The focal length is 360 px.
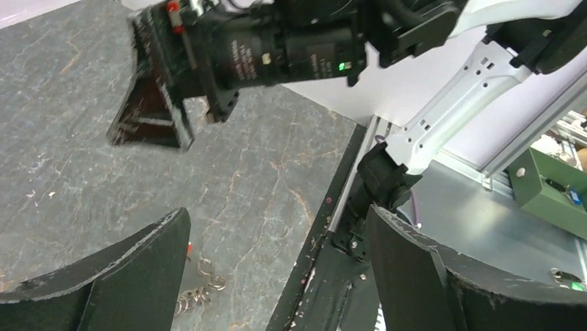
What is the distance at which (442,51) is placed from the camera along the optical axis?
732 mm

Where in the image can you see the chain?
(203, 297)

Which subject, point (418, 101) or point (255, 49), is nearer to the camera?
point (255, 49)

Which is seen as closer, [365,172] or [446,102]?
[446,102]

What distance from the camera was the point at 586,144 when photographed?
44.96 inches

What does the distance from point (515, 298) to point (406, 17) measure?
0.740ft

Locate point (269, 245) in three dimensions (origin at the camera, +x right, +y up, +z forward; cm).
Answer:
(-3.7, -12.4, 54.8)

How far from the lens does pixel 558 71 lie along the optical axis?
0.685 metres

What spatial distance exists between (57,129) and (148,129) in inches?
15.56

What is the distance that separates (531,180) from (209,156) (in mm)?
691

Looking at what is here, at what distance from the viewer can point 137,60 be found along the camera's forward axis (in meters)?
0.236

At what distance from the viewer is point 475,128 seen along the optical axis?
80.9cm

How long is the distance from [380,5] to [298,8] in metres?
0.061

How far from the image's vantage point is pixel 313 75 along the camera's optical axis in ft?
0.873

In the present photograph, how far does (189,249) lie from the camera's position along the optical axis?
1.643 ft

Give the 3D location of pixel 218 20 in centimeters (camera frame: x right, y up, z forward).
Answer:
(-5.5, 10.7, 26.3)

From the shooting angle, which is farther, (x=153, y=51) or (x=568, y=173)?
(x=568, y=173)

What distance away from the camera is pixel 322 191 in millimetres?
659
